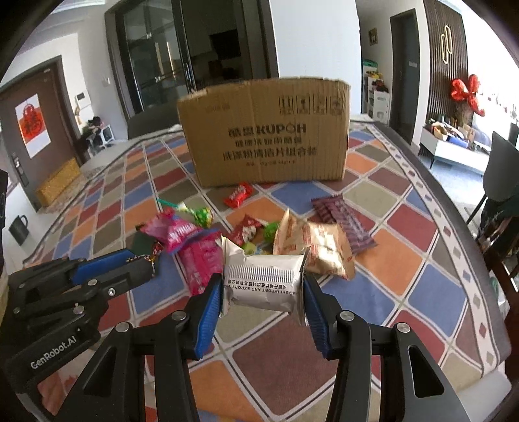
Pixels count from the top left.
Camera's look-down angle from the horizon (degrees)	40°
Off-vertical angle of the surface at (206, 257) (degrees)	86°
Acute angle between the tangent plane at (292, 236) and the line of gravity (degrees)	58°
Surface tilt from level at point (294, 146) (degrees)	87°
